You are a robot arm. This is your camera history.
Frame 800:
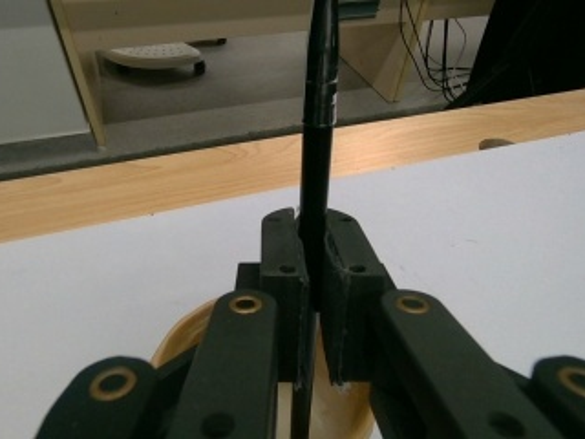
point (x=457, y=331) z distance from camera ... 6.7 cm.
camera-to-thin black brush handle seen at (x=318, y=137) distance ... 8.6 cm.
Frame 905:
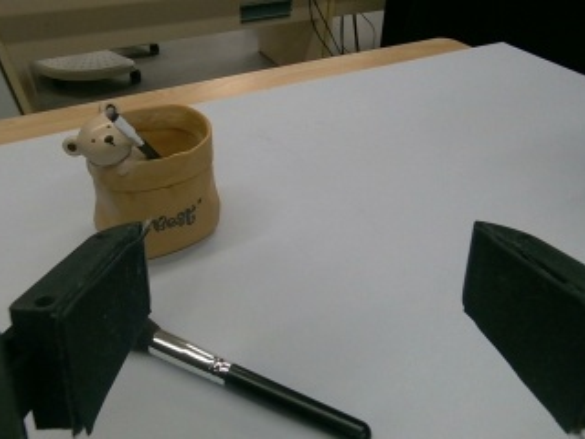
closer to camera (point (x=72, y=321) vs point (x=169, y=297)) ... Point (x=72, y=321).
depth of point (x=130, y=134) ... 20.1 cm.
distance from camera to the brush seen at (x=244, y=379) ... 19.5 cm.
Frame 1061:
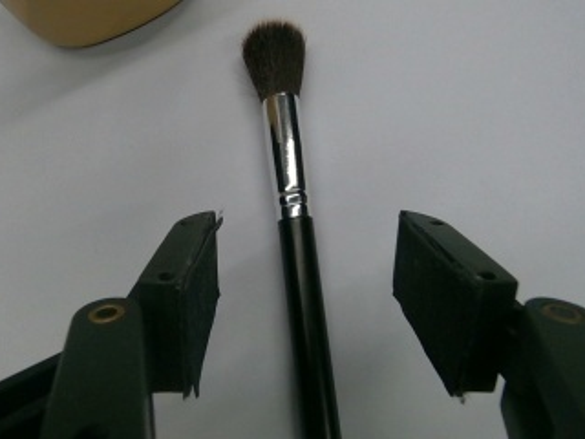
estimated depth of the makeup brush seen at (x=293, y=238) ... 12.8 cm.
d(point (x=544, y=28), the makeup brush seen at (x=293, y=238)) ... 13.5 cm.
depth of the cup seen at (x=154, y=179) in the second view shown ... 21.7 cm.
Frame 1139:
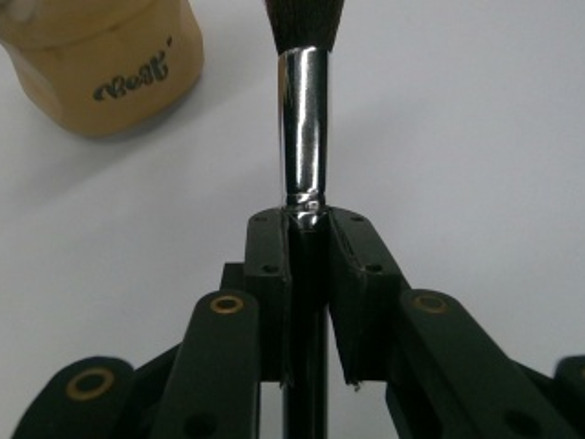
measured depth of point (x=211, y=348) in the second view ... 21.6 cm.
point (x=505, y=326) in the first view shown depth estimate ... 24.2 cm.
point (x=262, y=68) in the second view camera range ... 196.6 cm.
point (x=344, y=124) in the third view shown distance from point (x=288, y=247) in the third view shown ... 5.3 cm.
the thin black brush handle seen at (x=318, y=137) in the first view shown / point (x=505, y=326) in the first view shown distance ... 21.2 cm.
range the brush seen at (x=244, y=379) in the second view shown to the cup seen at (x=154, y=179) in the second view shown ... 11.7 cm.
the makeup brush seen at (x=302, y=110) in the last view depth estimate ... 8.5 cm.
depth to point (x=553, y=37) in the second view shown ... 108.8 cm.
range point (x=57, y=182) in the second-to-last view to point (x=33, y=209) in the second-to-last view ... 1.3 cm.
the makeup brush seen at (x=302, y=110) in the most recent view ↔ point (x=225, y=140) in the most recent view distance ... 10.6 cm.
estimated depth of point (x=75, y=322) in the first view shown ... 21.6 cm.
